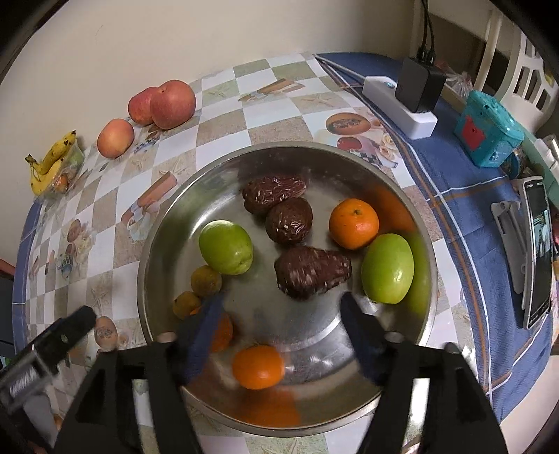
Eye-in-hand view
Q1. How much distance separates the camera from the shiny silver metal bowl near (161, 244)?
A1. ~17.0 centimetres

Q2. How far does the checked tablecloth near (224, 115) lie from the point of view of this shot?
A2. ~25.2 centimetres

Q3. The spot at pixel (374, 156) vs the spot at pixel (350, 223): is the first one farther from the camera? Answer yes or no.
A3. yes

Q4. Which is more close to camera, the spot at pixel (177, 115) or the spot at pixel (169, 277)?
A4. the spot at pixel (169, 277)

